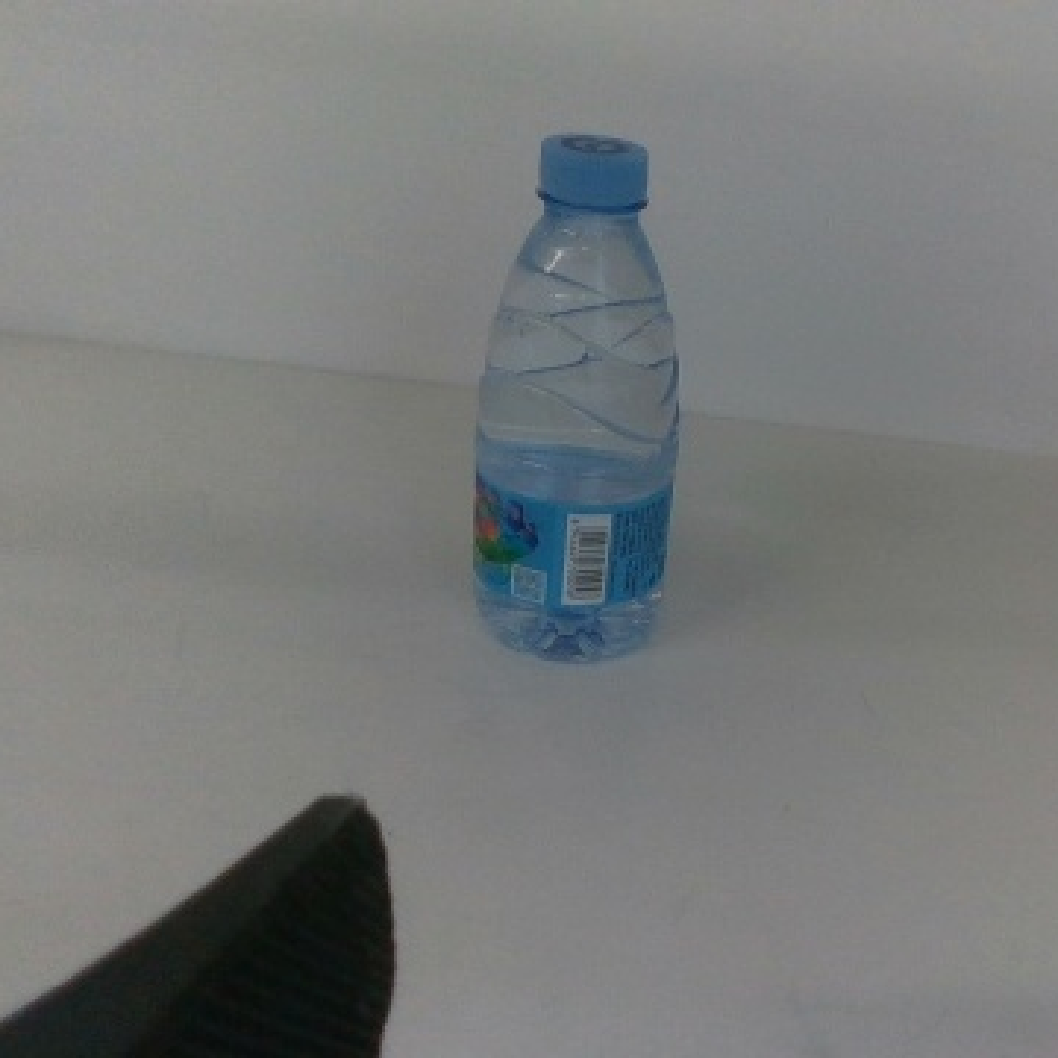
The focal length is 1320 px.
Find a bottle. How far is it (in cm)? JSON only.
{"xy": [577, 421], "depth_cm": 41.8}
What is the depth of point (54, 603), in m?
0.447
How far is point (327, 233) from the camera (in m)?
0.609
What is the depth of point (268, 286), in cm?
62.1
